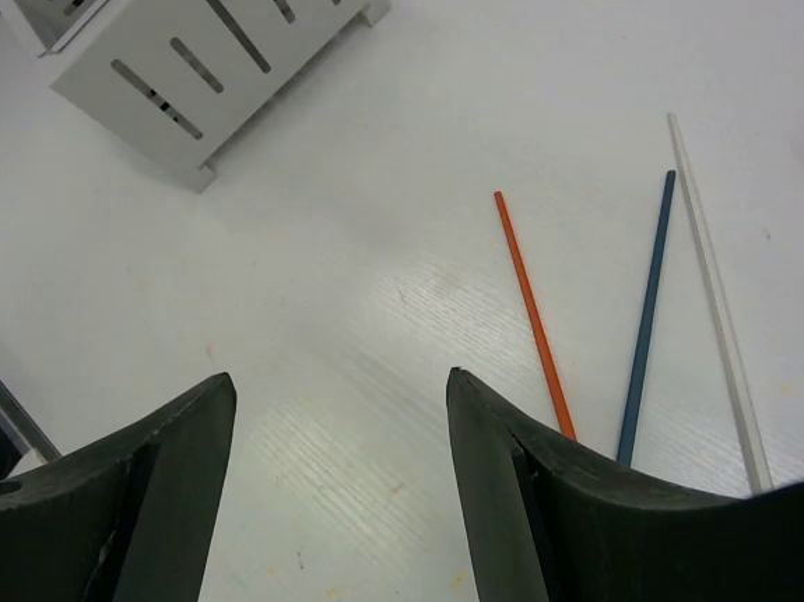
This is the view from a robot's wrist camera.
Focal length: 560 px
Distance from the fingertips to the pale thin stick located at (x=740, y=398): 20.6 centimetres.
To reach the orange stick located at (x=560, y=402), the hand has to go right.
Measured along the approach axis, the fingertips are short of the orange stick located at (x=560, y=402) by 6.1 centimetres.
